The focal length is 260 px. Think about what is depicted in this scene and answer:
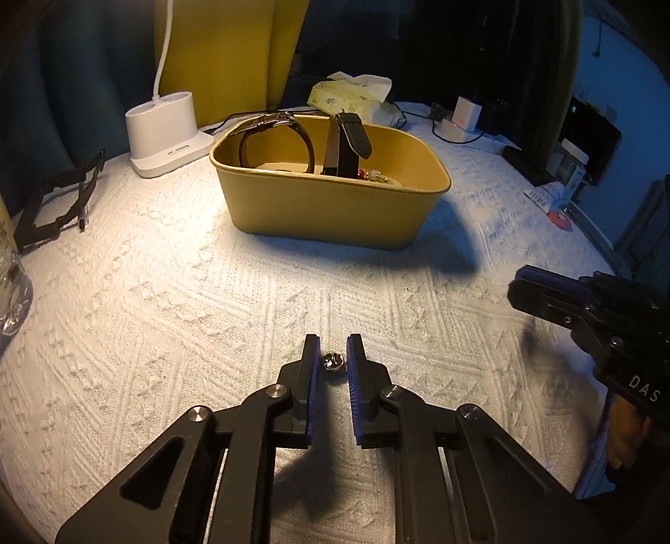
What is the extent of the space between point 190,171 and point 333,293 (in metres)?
0.20

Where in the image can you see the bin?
[331,201]

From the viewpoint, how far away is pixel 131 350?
10.7cm

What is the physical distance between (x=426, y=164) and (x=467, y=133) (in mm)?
275

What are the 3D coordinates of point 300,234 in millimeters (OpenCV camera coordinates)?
(-21, -26, 173)

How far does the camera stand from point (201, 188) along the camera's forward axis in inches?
8.20

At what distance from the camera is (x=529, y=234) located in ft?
0.75

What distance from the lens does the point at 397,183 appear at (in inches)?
9.15

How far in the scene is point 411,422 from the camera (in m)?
0.06

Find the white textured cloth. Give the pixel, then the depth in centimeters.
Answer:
(167, 293), 13.5 centimeters

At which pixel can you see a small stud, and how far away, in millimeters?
(332,360), 124 millimeters

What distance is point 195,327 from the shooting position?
126 mm

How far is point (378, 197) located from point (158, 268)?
149mm

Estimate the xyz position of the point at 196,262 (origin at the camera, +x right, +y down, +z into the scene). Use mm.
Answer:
(-90, -7, 154)

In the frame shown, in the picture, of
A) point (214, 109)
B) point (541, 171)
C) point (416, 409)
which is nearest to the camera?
point (416, 409)

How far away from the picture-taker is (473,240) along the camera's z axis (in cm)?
20.3

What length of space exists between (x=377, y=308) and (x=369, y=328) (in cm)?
1.5

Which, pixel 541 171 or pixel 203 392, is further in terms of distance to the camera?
pixel 541 171

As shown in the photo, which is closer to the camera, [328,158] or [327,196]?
[327,196]

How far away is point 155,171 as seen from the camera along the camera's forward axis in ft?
0.70
